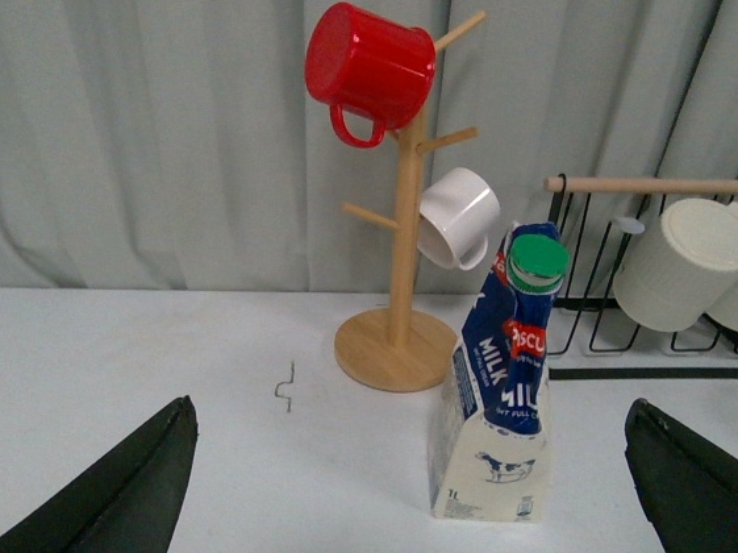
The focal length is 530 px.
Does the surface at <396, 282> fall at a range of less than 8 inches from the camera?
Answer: no
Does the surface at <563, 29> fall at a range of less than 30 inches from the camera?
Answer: yes
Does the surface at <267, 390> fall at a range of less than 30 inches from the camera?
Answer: yes
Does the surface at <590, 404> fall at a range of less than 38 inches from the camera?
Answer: yes
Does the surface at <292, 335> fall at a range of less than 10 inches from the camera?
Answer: no
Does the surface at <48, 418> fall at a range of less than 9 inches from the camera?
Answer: no
